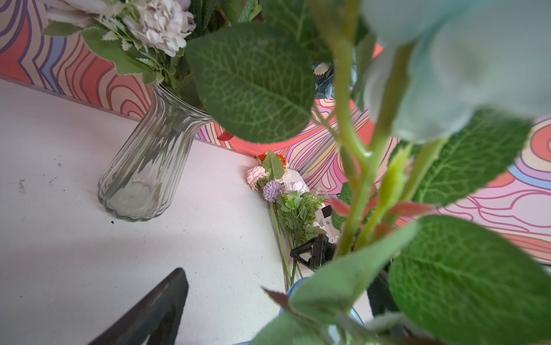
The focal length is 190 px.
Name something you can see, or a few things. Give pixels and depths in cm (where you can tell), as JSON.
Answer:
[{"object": "clear vase", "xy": [142, 173]}, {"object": "aqua-rose stem", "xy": [361, 185]}, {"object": "loose flowers", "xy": [277, 185], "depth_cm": 54.1}]

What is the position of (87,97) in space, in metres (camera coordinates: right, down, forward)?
(-0.410, -0.146, 0.417)

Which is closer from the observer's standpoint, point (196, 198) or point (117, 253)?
point (117, 253)

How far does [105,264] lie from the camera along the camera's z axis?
0.810 feet

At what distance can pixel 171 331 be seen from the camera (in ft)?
0.270

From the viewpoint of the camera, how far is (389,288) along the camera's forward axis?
0.246 ft

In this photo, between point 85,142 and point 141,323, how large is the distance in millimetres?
411

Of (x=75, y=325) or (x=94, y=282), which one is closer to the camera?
(x=75, y=325)

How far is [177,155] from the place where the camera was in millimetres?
274

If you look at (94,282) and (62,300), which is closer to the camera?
(62,300)

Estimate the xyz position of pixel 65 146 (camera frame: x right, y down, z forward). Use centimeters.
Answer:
(-34.2, -3.5, 31.2)

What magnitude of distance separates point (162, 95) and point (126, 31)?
0.072m

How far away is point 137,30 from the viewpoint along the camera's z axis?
0.139m

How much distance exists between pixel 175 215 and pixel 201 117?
0.212m

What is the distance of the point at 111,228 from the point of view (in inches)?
10.94

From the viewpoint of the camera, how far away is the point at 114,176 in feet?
0.887

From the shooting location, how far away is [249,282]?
1.204 feet
